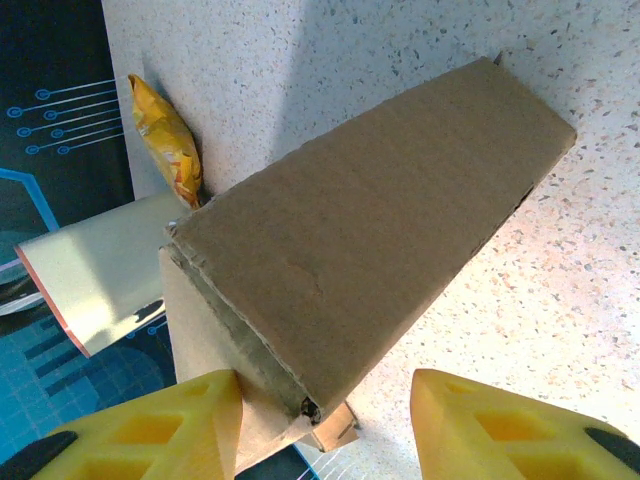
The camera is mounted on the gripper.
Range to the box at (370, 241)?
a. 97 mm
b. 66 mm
a.
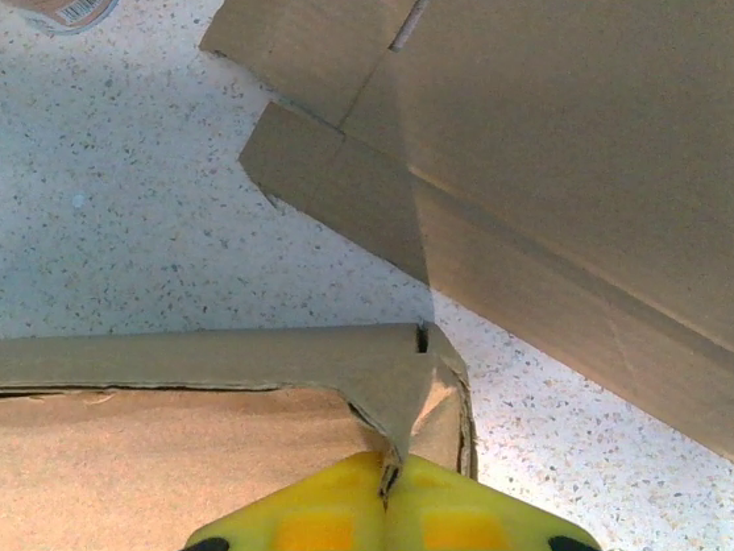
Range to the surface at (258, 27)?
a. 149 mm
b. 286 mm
b.
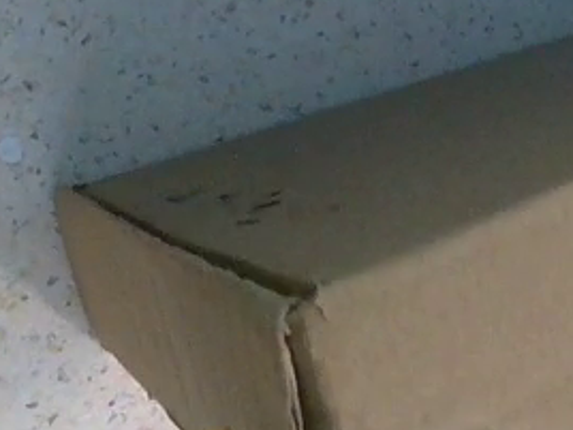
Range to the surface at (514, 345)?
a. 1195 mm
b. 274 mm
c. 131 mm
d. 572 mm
c.
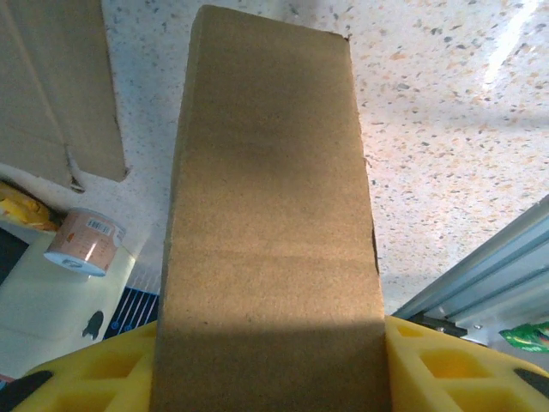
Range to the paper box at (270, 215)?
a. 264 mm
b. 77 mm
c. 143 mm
b.
